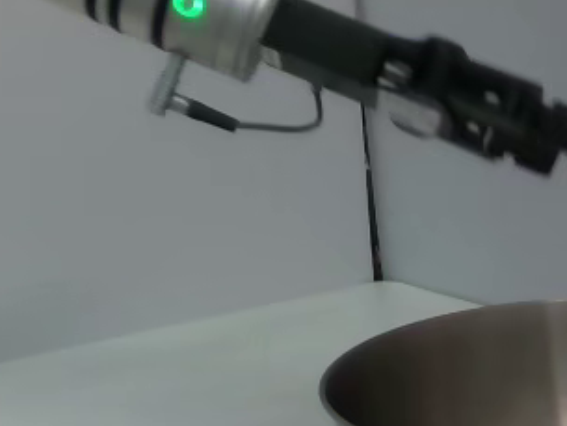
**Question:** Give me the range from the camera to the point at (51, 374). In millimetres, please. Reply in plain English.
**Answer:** Maybe 854mm.

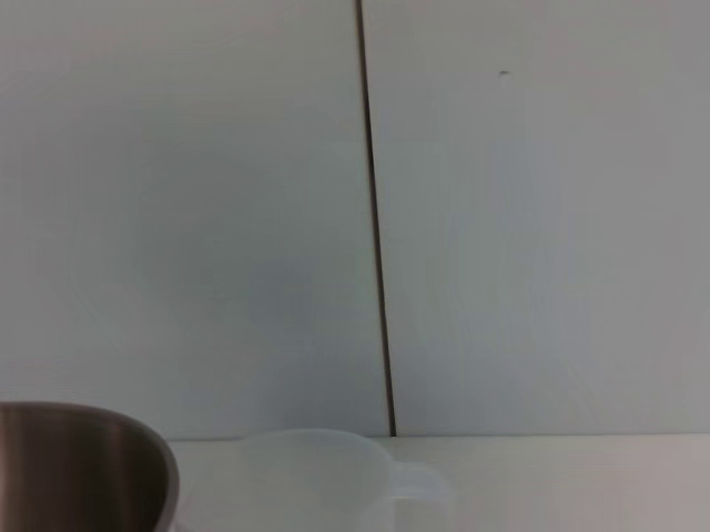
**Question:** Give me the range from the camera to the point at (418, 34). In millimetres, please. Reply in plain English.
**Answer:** Maybe 379mm.

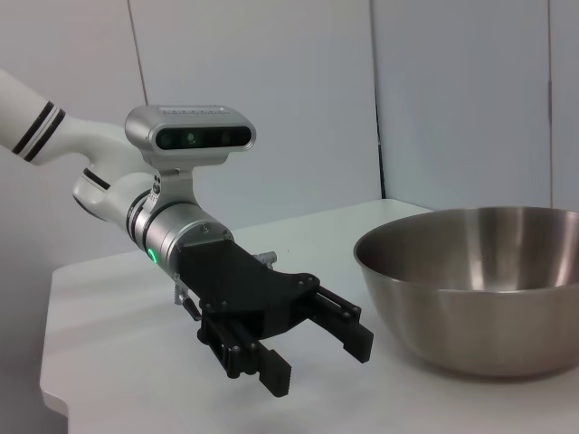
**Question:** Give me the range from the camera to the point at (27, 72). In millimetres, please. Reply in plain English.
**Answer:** Maybe 775mm.

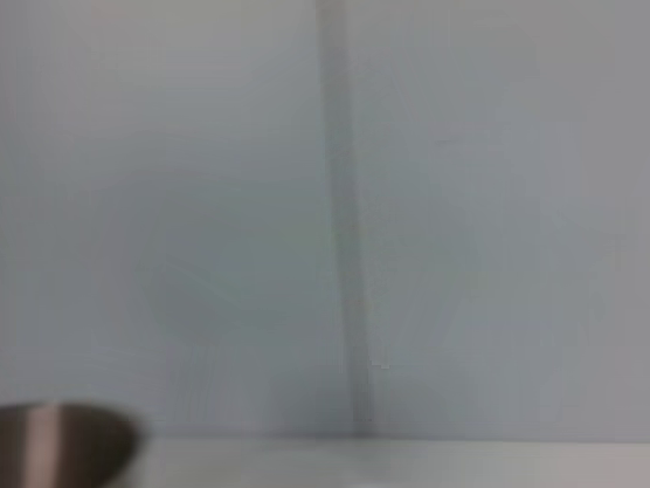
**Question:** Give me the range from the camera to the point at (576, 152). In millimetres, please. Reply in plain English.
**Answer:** Maybe 469mm.

